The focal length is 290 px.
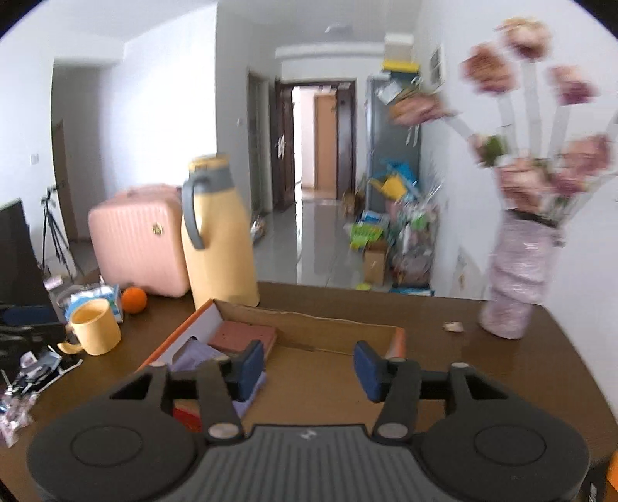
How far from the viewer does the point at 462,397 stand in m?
0.070

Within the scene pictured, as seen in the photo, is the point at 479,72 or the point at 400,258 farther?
the point at 400,258

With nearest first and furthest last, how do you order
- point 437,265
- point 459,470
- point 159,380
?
point 459,470 → point 159,380 → point 437,265

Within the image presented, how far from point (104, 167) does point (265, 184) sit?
2332 mm

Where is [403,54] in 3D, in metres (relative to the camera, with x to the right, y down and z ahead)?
(1.151, -2.743, 2.610)

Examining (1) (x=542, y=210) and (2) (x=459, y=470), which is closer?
(2) (x=459, y=470)

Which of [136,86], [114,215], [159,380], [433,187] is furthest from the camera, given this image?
[136,86]

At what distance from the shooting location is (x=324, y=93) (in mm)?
4198

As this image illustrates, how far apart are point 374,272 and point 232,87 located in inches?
97.19

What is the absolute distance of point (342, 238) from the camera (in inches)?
129.88

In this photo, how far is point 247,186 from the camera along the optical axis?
3.443 meters

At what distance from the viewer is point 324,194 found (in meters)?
5.004

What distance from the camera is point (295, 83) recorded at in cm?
389.8

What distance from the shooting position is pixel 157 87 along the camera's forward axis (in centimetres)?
227.9

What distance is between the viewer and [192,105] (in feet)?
7.686

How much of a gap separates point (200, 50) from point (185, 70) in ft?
0.883

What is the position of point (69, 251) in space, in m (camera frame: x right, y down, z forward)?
(-2.356, -0.254, 2.089)

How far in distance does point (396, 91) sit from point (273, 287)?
2736 millimetres

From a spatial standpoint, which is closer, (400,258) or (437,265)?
(437,265)

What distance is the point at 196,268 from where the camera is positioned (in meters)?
0.516

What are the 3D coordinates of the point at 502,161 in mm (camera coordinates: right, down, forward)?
(299, -180, 346)

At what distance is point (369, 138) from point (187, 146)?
1880 mm

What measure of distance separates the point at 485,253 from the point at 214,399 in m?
1.272
